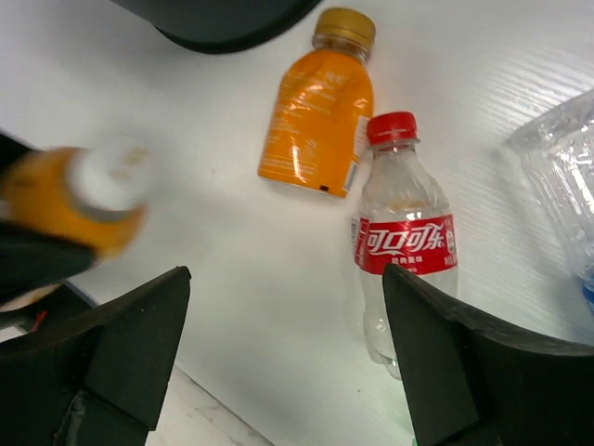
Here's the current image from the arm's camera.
Operator: If you set aside whichever of the white cap located at (x=109, y=176) and the orange bottle located at (x=316, y=141) is farther from the camera, is the orange bottle located at (x=316, y=141) what remains? Answer in JSON.
Robot: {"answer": "no"}
Operator: If some code reports x(the white cap located at (x=109, y=176)) > x(the orange bottle located at (x=316, y=141)) for this photo, which way across the image, right or left, does its x-axis run? Answer in JSON.
Robot: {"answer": "left"}
Operator: A robot reported the orange bottle located at (x=316, y=141) as the more distant object compared with the white cap located at (x=109, y=176). Was that report accurate? Answer in JSON.
Robot: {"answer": "yes"}
Operator: In this photo, which edge of the white cap located at (x=109, y=176) faces toward the orange bottle located at (x=316, y=141): left or right? Answer in JSON.
Robot: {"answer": "right"}
